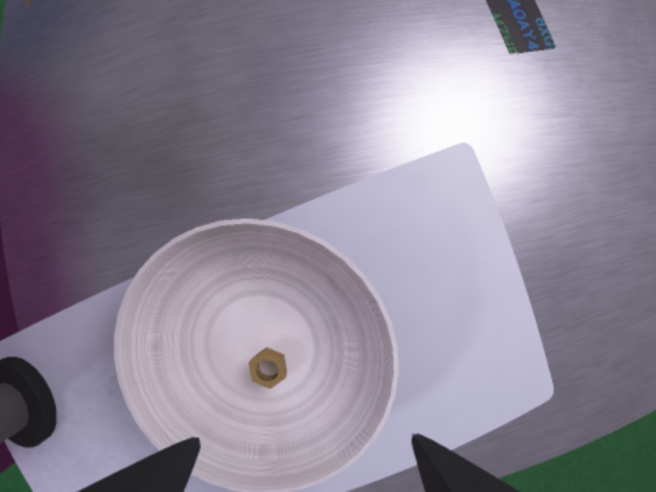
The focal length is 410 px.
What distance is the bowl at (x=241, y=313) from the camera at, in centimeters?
about 30.3 cm
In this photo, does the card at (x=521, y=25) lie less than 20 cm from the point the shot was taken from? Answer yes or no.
no
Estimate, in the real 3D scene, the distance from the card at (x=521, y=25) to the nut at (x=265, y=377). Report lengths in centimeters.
about 37.2 cm
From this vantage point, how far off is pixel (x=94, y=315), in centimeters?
about 30.6 cm
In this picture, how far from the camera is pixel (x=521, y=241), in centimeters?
about 30.8 cm
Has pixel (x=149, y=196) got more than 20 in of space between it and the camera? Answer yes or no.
no
